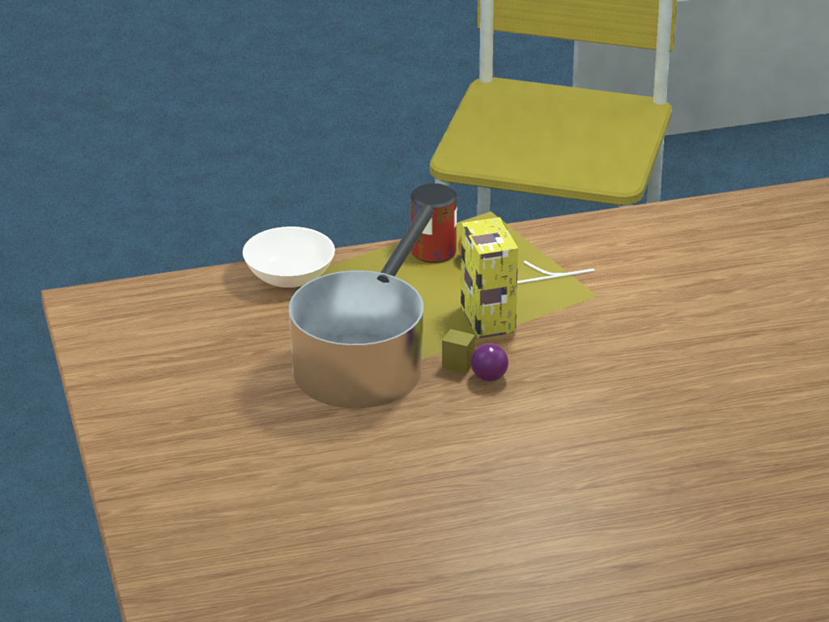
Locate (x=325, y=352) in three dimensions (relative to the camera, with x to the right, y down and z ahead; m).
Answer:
(-0.130, 0.061, 3.480)

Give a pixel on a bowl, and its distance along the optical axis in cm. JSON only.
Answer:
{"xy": [288, 255], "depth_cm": 385.7}

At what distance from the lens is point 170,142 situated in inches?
231.06

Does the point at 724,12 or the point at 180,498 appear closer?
the point at 180,498

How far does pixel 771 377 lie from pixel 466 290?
1.595 ft

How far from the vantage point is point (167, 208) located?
18.400 feet

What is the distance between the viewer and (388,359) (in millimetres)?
3490

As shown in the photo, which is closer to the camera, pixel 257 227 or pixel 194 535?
pixel 194 535

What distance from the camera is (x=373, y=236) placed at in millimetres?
5506

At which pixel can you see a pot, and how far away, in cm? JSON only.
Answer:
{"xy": [359, 321], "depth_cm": 367.0}

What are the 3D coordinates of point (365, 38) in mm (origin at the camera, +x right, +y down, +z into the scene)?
(-130, -720, 6327)

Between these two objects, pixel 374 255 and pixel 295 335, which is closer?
pixel 295 335

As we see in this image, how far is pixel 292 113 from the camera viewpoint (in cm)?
598.7

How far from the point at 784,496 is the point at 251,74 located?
10.136ft

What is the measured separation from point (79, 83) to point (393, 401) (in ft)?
9.190

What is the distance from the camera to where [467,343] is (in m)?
3.577

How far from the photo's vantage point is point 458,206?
5.613 m

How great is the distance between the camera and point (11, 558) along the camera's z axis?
4545 mm

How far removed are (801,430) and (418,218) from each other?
678 mm
